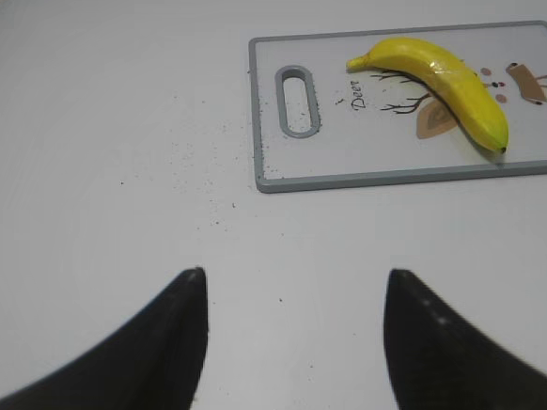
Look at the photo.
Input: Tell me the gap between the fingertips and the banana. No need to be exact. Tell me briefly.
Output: The Euclidean distance from the gripper fingertips to the banana is 15 inches.
